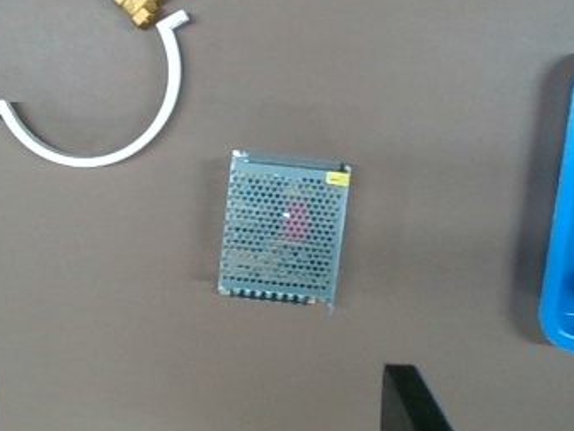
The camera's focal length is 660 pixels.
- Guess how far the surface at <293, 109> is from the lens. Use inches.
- 22.9 inches
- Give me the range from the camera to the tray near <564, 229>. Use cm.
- 58.8 centimeters
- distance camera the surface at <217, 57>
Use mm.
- 566 millimeters
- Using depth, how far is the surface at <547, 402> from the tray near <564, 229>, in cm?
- 17.6 centimeters
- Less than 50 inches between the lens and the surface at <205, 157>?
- yes
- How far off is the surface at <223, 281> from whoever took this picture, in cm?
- 57.6 centimeters
